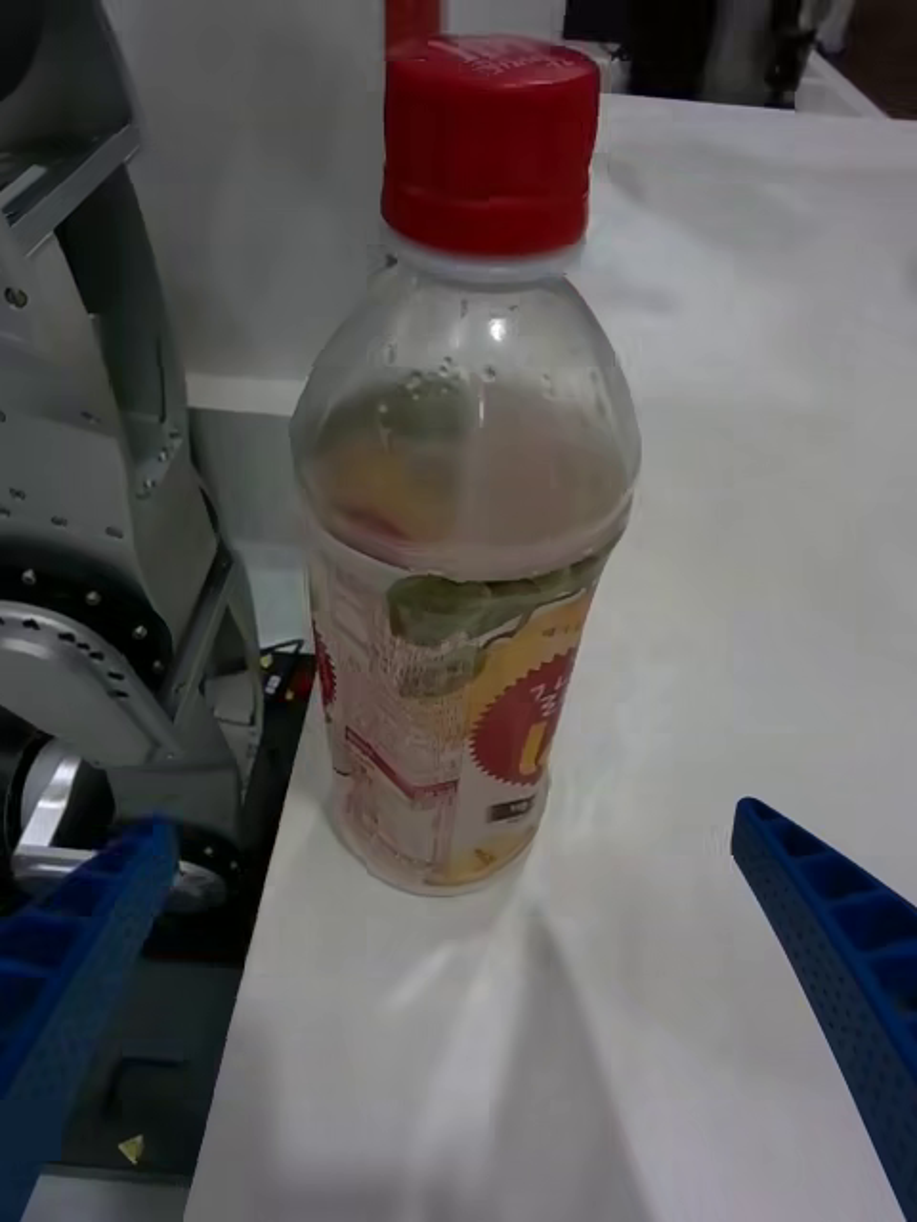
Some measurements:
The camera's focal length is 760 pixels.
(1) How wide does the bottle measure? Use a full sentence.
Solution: The real-world width of the bottle is close to 6.3cm.
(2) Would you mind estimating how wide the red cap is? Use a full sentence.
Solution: For the red cap, the width is 2.8cm.
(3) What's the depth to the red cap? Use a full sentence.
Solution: The range from the camera to the red cap is 9.7cm.
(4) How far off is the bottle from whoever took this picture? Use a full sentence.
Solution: From the look of it, the bottle is 11.9cm from the camera.
